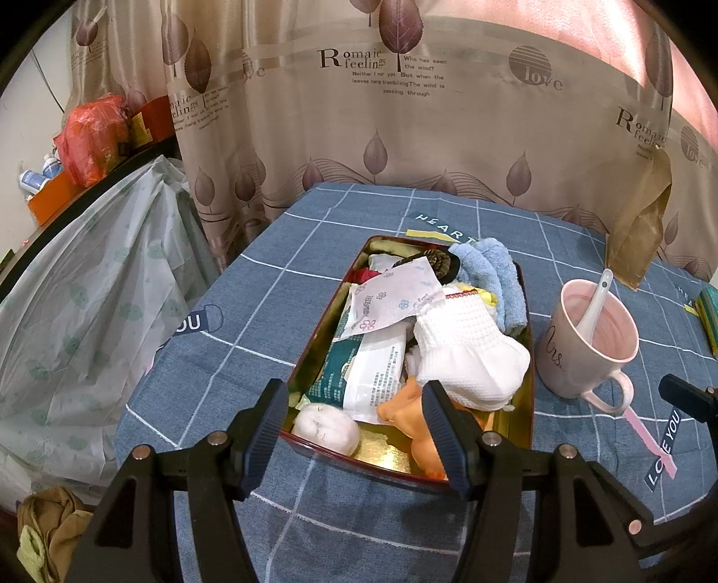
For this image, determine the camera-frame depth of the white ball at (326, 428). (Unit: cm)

17.6 centimeters.

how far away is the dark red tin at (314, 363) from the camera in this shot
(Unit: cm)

21.7 centimeters.

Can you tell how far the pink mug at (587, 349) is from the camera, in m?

0.152 meters.

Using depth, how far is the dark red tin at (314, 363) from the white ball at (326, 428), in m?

0.057 meters.

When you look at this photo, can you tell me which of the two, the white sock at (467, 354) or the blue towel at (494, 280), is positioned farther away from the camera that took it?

The blue towel.

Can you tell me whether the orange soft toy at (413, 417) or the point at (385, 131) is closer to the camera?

The orange soft toy at (413, 417).

